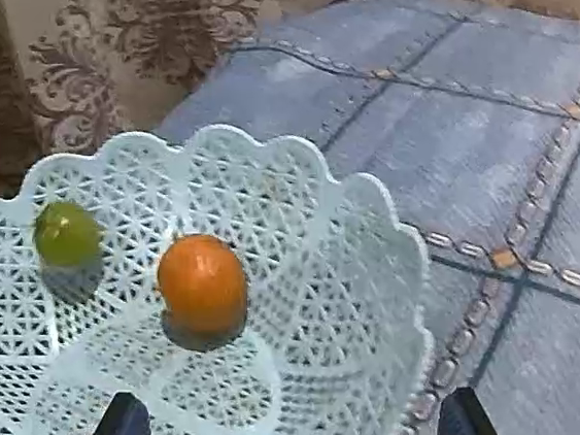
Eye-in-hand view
If you covered the half of the photo that doesn't show the green tomato near <68, 237>, which half would stay visible, right or left?
=> left
A cursor meant for the green tomato near <68, 237> was placed on the large orange near <199, 274> by mistake. Which direction, as seen in this photo, corrects it: left or right?
=> left
